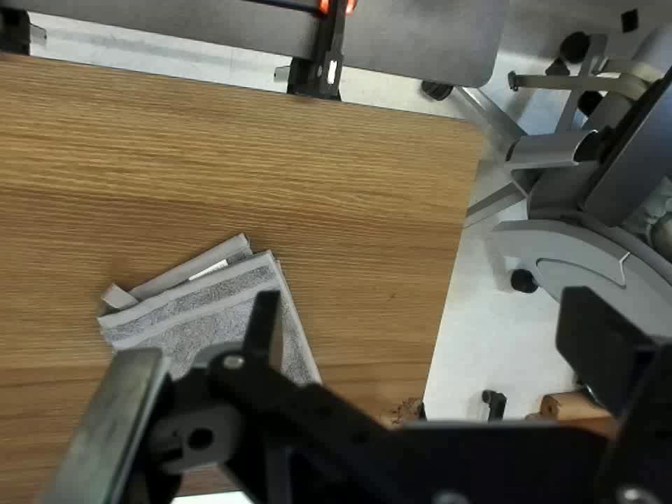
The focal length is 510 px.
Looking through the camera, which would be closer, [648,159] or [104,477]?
[104,477]

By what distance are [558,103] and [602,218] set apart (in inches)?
28.99

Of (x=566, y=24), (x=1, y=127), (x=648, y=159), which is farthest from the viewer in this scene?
(x=566, y=24)

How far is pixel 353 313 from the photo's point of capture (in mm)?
571

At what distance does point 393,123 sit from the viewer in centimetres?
51.4

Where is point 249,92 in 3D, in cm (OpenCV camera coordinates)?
(-7.9, -14.6, 46.8)

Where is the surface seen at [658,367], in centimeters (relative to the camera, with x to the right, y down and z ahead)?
(7.0, 2.5, 11.1)

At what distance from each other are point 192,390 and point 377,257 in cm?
45.3

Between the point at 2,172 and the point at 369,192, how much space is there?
33.0 cm

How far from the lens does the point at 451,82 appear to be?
51.6 centimetres

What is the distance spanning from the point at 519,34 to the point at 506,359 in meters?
0.981

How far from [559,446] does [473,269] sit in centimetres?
146.9

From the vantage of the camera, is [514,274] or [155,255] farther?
[514,274]

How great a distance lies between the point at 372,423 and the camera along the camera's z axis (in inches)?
3.46

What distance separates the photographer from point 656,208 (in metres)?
0.744

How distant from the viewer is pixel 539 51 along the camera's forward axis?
1275 millimetres

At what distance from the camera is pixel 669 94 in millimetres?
648

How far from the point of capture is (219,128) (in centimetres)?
47.0

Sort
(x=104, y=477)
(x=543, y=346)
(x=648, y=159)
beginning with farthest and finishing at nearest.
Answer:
1. (x=543, y=346)
2. (x=648, y=159)
3. (x=104, y=477)

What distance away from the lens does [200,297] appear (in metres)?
0.484

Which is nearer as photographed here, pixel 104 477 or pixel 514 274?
pixel 104 477

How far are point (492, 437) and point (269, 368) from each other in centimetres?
4.8

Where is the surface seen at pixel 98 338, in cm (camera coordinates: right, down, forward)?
(-23.1, 8.4, 50.0)
